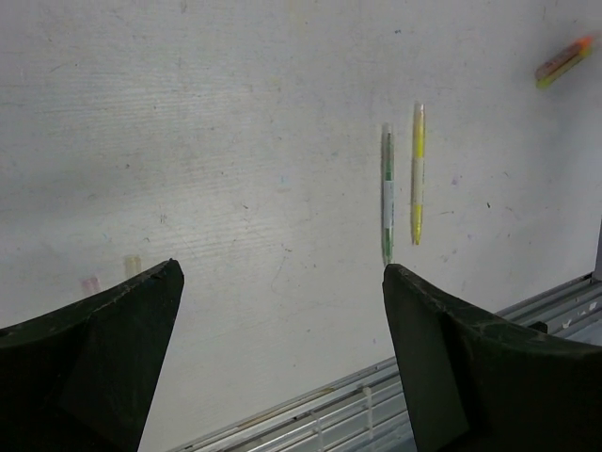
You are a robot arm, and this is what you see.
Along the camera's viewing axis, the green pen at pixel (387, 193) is 366 mm out.
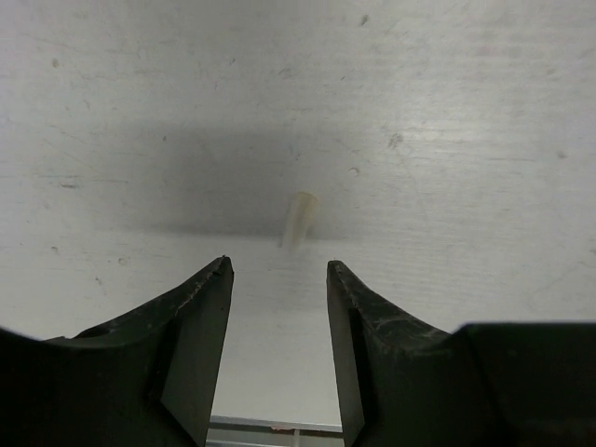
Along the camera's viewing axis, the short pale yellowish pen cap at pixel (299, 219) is 166 mm out.
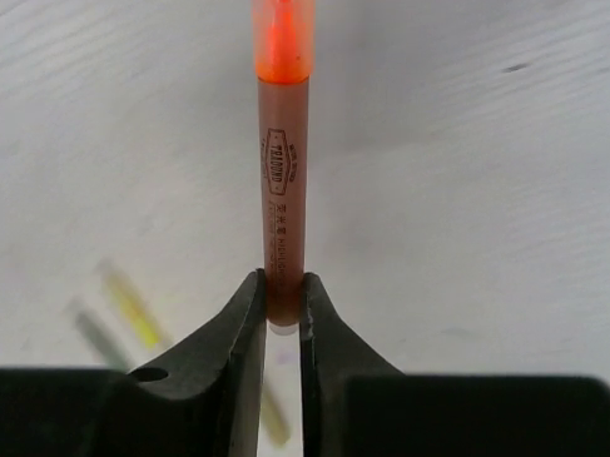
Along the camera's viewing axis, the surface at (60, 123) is 198 mm out.
